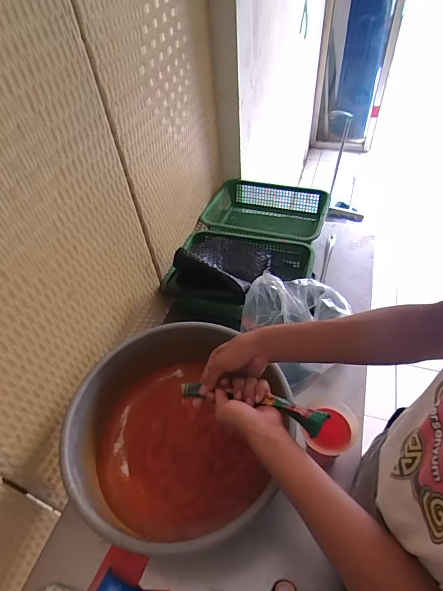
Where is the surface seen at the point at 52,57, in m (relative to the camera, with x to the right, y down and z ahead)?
(-0.230, -0.322, 0.503)

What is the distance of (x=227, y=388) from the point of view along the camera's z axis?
56.9 cm

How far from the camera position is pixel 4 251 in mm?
504

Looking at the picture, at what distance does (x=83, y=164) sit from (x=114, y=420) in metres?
0.47

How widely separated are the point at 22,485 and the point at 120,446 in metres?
0.17

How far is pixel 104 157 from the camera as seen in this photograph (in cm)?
64.8

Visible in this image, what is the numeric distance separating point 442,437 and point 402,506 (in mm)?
86

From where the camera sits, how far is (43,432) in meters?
0.65

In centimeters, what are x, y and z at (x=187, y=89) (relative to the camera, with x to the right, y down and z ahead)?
(-8.4, -50.3, 90.4)

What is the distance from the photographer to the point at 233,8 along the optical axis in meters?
1.31

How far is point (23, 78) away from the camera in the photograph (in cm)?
47.1

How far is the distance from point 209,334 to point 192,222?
449 mm

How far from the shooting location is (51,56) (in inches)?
19.76

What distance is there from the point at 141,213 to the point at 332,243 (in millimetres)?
597

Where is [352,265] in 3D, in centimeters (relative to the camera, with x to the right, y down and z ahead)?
(36.8, -8.3, 104.0)

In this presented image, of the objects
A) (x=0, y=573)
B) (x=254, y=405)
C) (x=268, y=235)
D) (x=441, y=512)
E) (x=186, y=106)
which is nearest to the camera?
(x=441, y=512)

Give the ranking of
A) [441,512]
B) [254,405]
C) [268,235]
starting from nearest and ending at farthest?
[441,512] → [254,405] → [268,235]

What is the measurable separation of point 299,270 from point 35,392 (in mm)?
709

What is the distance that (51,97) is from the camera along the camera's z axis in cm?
51.7

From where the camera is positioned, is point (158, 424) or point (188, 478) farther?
point (158, 424)

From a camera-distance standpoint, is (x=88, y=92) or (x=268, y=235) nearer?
(x=88, y=92)

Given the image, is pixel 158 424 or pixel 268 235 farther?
pixel 268 235

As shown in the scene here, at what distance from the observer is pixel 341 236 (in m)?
1.13
